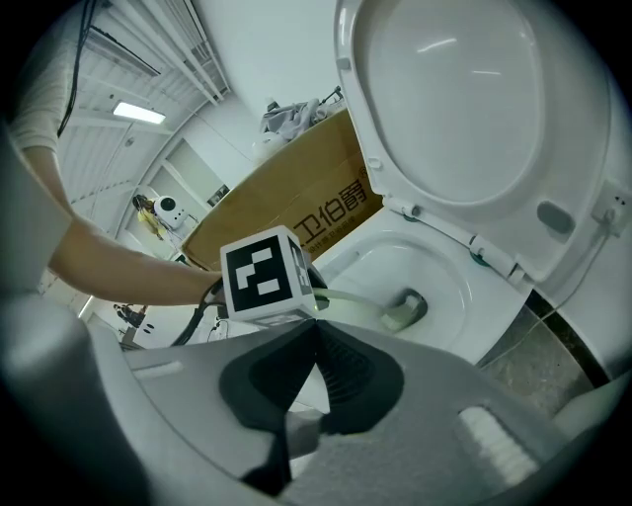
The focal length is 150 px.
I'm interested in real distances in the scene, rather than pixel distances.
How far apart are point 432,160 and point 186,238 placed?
1.885 feet

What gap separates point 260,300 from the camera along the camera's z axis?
0.10 meters

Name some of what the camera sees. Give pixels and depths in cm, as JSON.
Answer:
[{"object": "bowl", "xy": [443, 259], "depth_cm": 22.3}]

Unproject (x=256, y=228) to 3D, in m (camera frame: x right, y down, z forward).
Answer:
(-0.172, -0.055, 0.405)

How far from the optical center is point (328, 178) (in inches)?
15.39

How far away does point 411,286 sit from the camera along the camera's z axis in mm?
364

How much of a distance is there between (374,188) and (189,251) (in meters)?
0.54

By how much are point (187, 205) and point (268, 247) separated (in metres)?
4.24

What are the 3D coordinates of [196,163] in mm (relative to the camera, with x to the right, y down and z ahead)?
(-2694, -1888, 2535)

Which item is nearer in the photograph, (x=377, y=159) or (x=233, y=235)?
(x=377, y=159)

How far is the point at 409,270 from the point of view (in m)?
0.35

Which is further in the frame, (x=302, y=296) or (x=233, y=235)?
(x=233, y=235)

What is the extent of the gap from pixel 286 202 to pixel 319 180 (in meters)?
0.11

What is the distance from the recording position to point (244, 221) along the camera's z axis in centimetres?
38.1

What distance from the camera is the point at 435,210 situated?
22.0 centimetres

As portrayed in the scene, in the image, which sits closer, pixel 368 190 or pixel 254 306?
pixel 254 306

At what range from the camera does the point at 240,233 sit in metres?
0.40

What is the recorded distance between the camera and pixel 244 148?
2632mm
